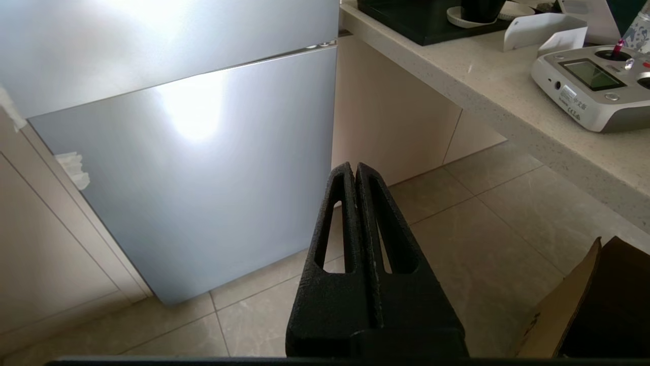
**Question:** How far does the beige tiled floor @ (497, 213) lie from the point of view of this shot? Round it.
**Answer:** 139 centimeters.

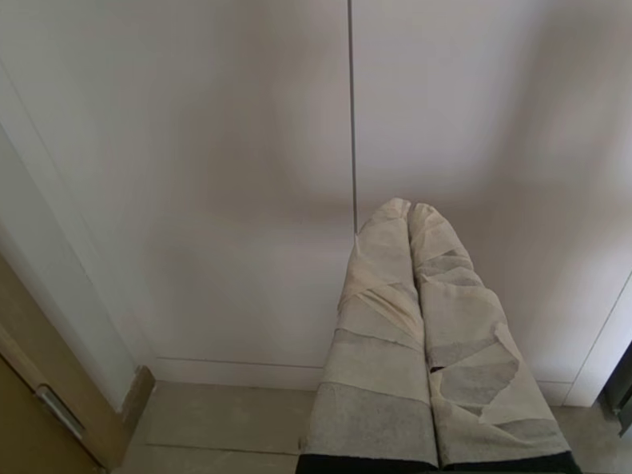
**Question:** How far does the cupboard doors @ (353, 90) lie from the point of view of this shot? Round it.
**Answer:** 66 centimeters.

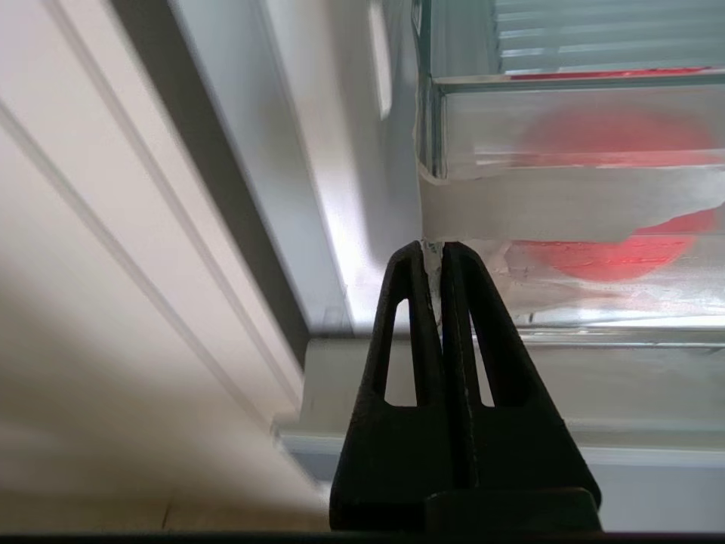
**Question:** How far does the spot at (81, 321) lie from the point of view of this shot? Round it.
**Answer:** 34 centimeters.

